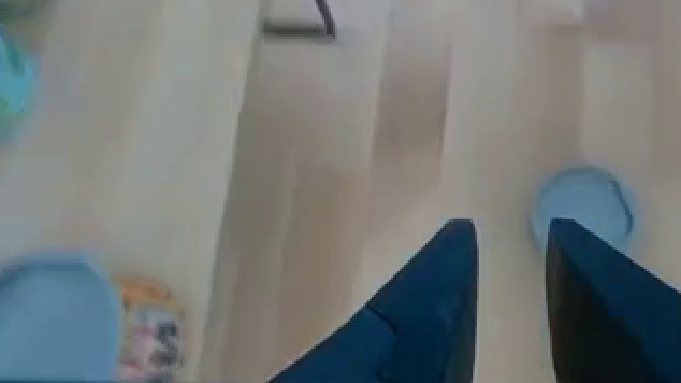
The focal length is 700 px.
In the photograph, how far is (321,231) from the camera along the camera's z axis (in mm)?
476

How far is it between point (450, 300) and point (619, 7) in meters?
0.462

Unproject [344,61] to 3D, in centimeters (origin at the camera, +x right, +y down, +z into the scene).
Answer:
(0.4, -9.5, 50.5)

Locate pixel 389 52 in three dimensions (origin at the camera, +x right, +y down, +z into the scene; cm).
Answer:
(3.7, -10.0, 49.9)

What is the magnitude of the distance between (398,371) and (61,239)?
314 mm

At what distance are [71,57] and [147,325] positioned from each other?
158 mm

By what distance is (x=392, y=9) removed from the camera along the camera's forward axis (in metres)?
0.508

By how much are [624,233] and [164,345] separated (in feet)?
0.937

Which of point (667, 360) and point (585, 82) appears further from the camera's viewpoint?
point (585, 82)

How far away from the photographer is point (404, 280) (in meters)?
0.082

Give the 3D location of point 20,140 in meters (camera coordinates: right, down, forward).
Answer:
(-0.155, -0.026, 0.365)

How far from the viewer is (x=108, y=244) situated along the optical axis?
34.1 cm

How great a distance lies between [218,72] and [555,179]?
0.757 ft

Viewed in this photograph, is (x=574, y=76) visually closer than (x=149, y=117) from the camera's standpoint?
No

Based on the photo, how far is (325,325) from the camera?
1.506 ft

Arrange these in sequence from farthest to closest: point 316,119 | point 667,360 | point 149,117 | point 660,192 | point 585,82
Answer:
point 316,119 > point 585,82 > point 660,192 > point 149,117 > point 667,360

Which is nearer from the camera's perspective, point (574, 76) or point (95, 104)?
point (95, 104)

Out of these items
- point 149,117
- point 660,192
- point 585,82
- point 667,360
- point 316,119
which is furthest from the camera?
point 316,119

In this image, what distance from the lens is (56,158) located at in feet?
1.176

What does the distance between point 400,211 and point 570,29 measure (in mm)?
179

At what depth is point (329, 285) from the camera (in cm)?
46.5

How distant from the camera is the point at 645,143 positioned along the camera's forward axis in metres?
0.444

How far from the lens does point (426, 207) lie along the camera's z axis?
0.465m
